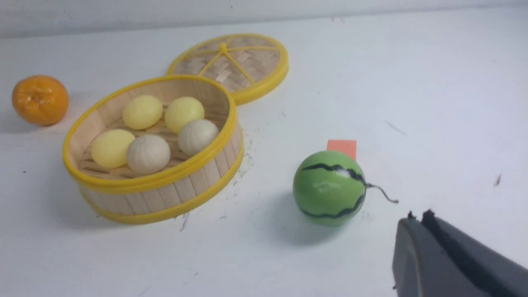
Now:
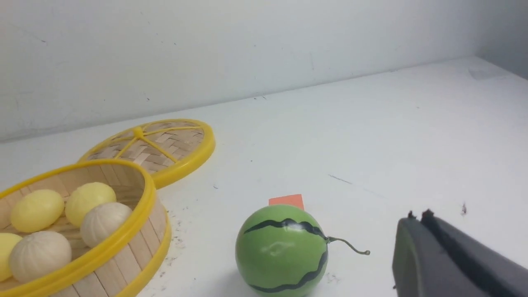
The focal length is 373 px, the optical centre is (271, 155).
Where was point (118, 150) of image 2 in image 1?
[205, 63]
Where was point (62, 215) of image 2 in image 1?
[161, 119]
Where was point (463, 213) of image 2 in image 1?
[496, 184]
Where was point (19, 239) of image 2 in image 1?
[133, 138]
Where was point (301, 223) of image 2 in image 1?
[347, 170]
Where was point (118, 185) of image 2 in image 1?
[205, 99]
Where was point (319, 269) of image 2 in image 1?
[355, 207]
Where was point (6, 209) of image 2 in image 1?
[118, 106]
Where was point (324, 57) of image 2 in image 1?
out of view
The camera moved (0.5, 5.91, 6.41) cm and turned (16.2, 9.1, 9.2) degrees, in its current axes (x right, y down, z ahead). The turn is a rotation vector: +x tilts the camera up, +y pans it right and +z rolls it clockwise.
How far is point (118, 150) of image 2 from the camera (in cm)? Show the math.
Match in image 1: (205, 63)
Lens distortion: small
Corrected for the turn = (205, 63) rotated by (-16.2, -9.1, -9.2) degrees = (138, 185)
Shift in y = 185 - 150 = 35 px
Pixels from centre = 185 - 155 = 30 px
Depth = (focal length * move down - pixels from centre * move ahead) / shift = (373 * 5.91 - 30 * 6.41) / 35 = (2204.43 - 192.3) / 35 = 2012.13 / 35 = 57.5 cm
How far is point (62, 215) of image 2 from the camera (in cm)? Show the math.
Match in image 1: (161, 119)
Lens distortion: small
Corrected for the turn = (161, 119) rotated by (-16.2, -9.1, -9.2) degrees = (94, 251)
Shift in y = 251 - 215 = 36 px
Pixels from centre = 251 - 155 = 96 px
Depth = (focal length * move down - pixels from centre * move ahead) / shift = (373 * 5.91 - 96 * 6.41) / 36 = (2204.43 - 615.36) / 36 = 1589.07 / 36 = 44.1 cm
